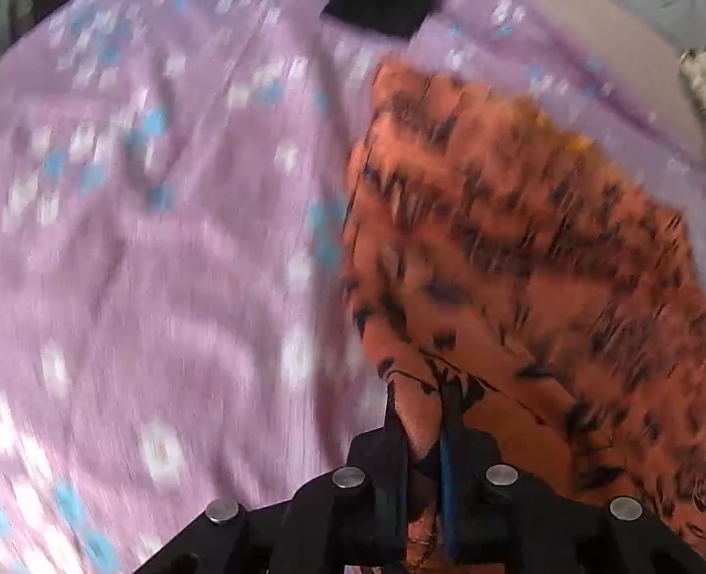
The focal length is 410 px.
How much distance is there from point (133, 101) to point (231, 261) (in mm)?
184

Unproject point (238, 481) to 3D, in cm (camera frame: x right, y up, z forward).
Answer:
(-5.5, -8.7, 16.4)

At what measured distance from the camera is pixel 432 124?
0.328 m

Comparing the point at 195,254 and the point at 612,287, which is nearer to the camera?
the point at 195,254

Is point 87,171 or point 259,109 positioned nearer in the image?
point 87,171

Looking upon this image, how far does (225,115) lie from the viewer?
11.33 inches

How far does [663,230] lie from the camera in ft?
1.238

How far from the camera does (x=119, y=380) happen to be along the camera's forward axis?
0.170 metres

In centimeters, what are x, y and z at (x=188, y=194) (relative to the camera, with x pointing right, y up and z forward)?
(-10.5, 5.7, 23.7)

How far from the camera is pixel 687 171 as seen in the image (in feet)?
1.955

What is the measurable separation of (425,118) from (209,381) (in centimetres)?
27.6

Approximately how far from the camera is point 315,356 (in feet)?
0.659

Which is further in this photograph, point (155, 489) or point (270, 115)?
point (270, 115)

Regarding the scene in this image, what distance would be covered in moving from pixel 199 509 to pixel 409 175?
0.250m

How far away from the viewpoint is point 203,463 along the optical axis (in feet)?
0.536

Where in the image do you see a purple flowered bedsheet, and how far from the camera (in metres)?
(120, 235), 0.207 metres

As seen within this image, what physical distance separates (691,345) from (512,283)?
238mm

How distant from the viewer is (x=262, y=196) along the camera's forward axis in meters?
0.253
